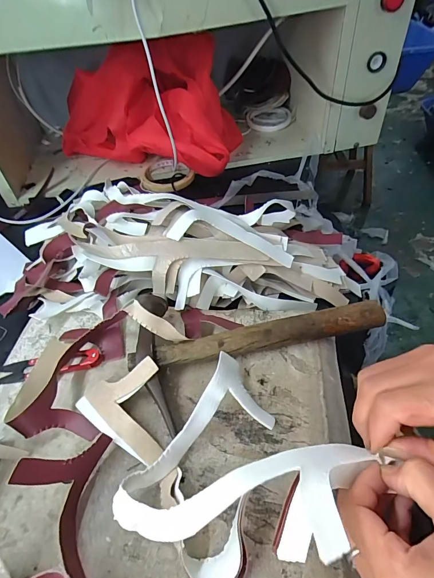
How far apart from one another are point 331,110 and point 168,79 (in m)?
0.294

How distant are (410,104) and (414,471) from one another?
2817mm

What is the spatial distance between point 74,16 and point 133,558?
0.573m

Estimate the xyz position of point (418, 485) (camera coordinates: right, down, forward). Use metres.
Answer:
(0.107, 0.104, 0.182)

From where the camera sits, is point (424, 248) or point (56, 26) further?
point (424, 248)

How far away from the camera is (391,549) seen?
166 mm

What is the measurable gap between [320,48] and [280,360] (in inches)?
21.88

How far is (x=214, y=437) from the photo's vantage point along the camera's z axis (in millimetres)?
270

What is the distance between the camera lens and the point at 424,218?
1556mm

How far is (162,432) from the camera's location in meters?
0.276

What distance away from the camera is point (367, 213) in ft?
5.346

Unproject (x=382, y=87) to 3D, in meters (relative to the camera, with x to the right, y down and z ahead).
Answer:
(0.265, -0.322, 0.550)

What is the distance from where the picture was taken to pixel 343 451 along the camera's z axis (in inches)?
8.59

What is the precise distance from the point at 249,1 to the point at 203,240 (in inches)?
13.68

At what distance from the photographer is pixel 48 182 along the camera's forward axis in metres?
0.617

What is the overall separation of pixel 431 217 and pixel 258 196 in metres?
1.365

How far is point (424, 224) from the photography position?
1525 millimetres

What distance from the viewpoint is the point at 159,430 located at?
27.7 cm

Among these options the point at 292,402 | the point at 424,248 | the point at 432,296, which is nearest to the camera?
the point at 292,402

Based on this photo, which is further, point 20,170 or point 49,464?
point 20,170

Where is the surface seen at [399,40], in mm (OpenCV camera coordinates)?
(270, -368, 510)

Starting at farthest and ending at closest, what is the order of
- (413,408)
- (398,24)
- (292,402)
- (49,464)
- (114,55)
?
1. (114,55)
2. (398,24)
3. (292,402)
4. (49,464)
5. (413,408)

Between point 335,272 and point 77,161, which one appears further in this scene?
point 77,161
